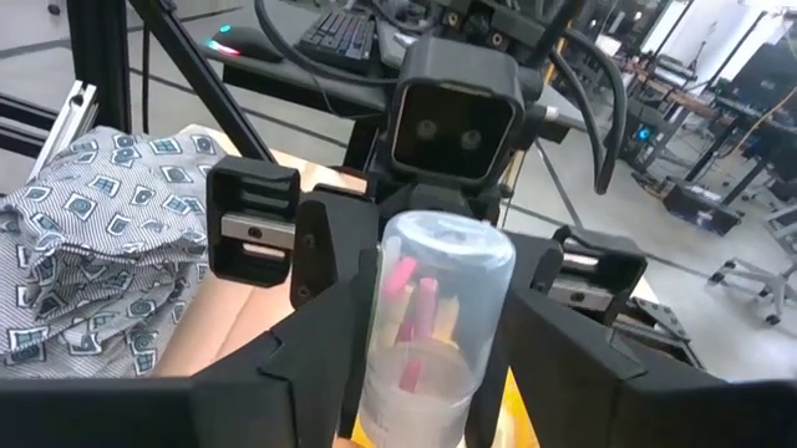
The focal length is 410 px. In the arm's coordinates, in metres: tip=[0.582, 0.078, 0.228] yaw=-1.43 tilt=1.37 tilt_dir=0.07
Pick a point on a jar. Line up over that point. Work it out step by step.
Jar: at (429, 330)
Going straight down, the gripper lands at: (434, 296)
Offset right in the picture ≈ -0.004 m
Offset up in the picture ≈ -0.016 m
Picture right, in the arm's axes = (cos(yaw), sin(yaw)) = (cos(-1.43), sin(-1.43)) = (0.140, -0.990)
Picture up, in the arm's axes = (-sin(yaw), cos(yaw)) = (0.990, 0.140)
Move = offset right × picture right + offset up × picture up = -0.004 × (0.140, -0.990) + (-0.016) × (0.990, 0.140) = (-0.016, 0.002) m
Goal = tip + move = (0.582, 0.078) + (-0.016, 0.002) = (0.566, 0.080) m
Length of the move = √((-0.016)² + 0.002²) = 0.016 m
Already lined up (within 0.02 m)? 0.016 < 0.02, so yes
